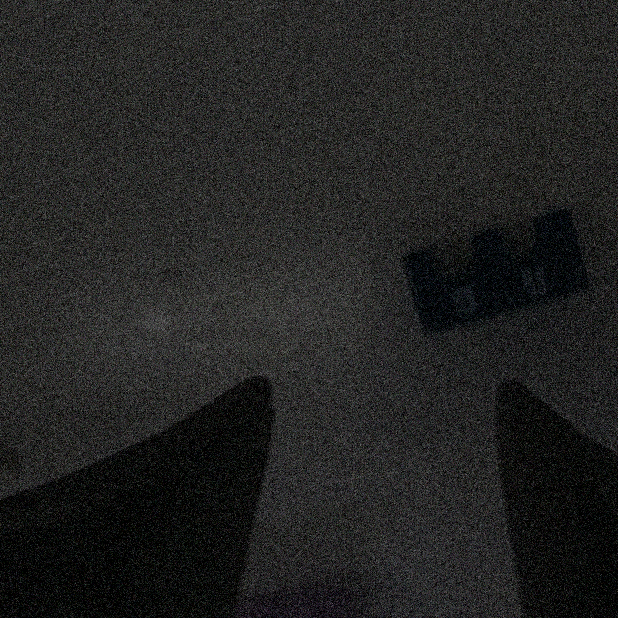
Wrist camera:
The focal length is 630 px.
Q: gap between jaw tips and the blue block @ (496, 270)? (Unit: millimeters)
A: 82 mm
